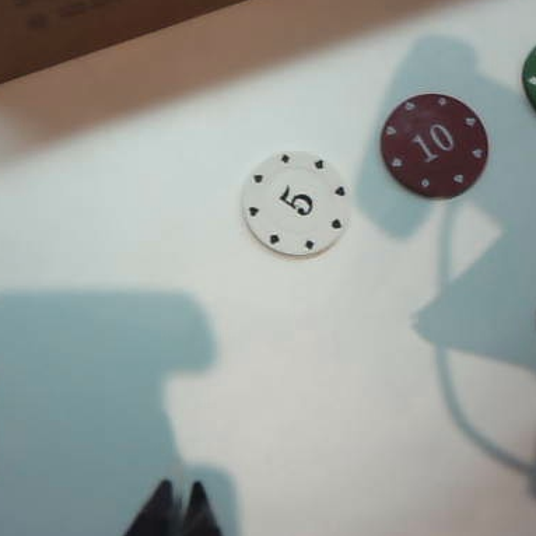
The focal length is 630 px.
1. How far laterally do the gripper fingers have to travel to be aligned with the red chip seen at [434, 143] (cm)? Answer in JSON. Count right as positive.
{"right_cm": 7.9}
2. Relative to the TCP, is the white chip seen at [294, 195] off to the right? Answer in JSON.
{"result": true}
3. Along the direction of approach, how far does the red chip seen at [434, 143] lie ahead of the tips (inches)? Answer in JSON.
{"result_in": 6.4}
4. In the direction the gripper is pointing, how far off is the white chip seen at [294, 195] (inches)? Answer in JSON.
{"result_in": 5.8}
